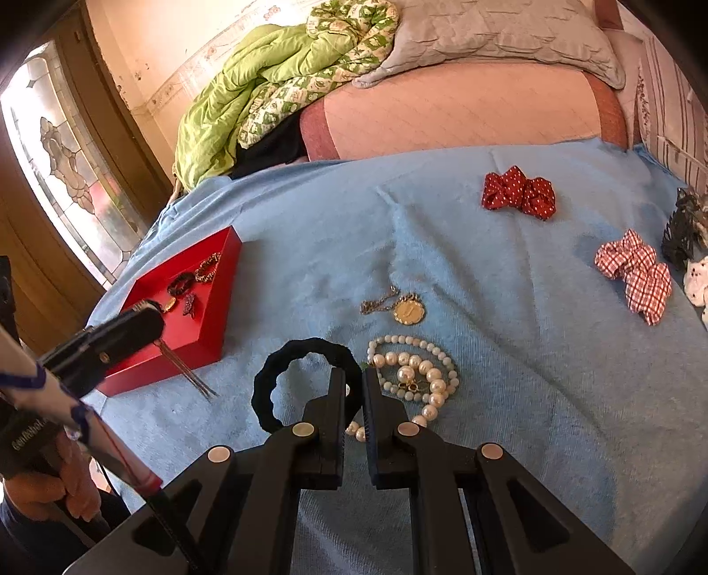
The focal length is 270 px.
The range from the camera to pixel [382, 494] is 13 centimetres.
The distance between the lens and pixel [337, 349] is 13 centimetres.
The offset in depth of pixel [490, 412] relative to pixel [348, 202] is -24 centimetres.
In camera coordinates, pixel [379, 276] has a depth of 25 centimetres.
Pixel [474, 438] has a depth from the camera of 13 centimetres.
